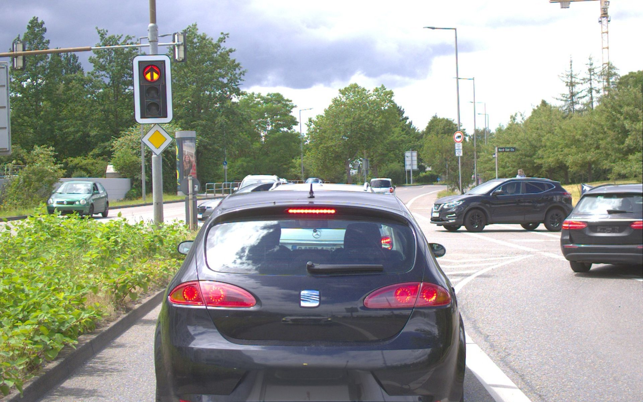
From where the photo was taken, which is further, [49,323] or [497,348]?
[497,348]

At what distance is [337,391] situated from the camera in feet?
19.2

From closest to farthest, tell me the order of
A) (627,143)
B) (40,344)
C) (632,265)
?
(40,344)
(632,265)
(627,143)

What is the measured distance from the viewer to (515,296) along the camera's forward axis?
15428 mm

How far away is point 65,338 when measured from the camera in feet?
27.2

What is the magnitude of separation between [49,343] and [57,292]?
2222mm

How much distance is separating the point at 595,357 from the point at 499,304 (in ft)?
13.7

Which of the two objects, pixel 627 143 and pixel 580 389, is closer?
pixel 580 389

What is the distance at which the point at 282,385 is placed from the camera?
232 inches

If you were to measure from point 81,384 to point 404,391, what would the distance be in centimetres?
356

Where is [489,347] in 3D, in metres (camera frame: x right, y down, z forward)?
(1.57, 1.38, 10.56)

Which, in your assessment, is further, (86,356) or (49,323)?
(86,356)

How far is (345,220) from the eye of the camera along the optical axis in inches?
242

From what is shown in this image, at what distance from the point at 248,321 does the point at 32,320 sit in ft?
10.7

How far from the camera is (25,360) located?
8.09 meters

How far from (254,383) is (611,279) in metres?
13.2

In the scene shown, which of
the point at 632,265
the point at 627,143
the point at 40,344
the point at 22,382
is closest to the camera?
the point at 22,382

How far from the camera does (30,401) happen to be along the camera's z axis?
6.71 meters

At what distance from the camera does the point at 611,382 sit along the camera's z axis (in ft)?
29.0

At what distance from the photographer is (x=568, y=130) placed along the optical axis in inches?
3089

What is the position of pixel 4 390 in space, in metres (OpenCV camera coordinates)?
(-1.78, 1.09, 6.50)

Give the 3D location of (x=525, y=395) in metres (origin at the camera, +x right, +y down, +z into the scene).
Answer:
(1.48, 1.42, 8.25)

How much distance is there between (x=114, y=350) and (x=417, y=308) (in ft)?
15.3
